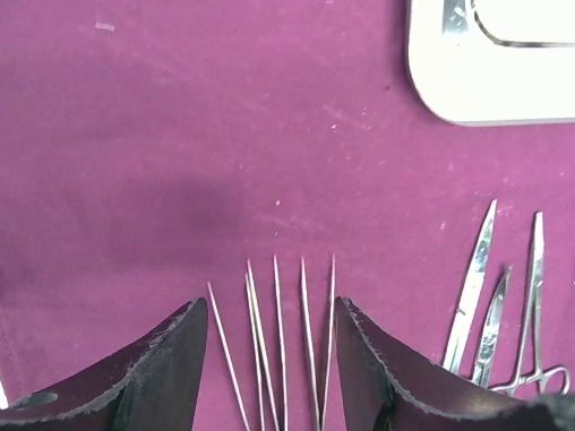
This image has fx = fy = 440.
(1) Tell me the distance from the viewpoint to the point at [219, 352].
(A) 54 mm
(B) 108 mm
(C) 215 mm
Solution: C
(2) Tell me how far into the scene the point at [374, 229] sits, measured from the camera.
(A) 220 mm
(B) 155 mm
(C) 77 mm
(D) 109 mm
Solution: A
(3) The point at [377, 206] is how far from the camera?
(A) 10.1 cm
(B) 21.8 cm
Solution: B
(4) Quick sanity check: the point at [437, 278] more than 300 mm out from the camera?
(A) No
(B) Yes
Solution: A
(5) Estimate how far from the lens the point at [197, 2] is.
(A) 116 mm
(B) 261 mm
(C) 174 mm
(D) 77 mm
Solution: C
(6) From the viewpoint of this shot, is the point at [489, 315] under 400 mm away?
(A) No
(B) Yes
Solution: B
